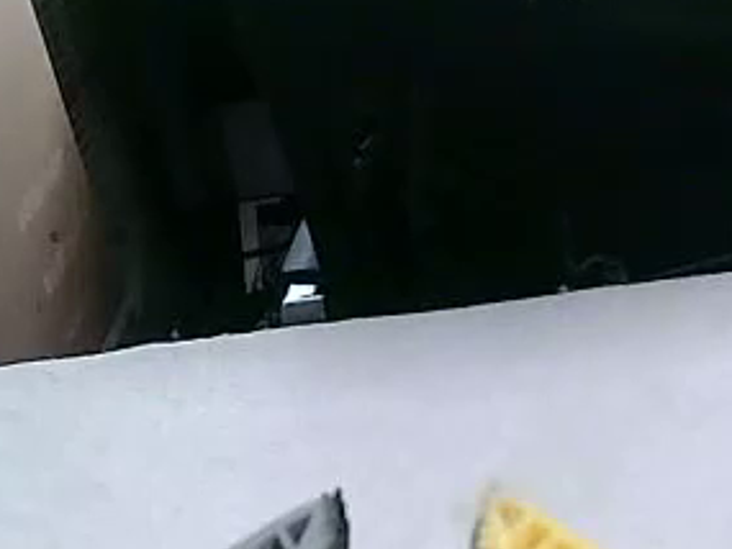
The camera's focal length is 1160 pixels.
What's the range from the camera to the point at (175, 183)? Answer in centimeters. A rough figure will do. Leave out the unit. 196
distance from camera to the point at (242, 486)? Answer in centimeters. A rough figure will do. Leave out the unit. 39
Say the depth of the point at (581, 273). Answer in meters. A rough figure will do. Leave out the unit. 0.67
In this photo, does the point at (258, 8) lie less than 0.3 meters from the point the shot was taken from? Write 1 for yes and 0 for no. 0
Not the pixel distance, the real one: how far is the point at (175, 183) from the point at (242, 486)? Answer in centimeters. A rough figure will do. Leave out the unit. 161
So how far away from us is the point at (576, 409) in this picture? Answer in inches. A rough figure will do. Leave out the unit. 16
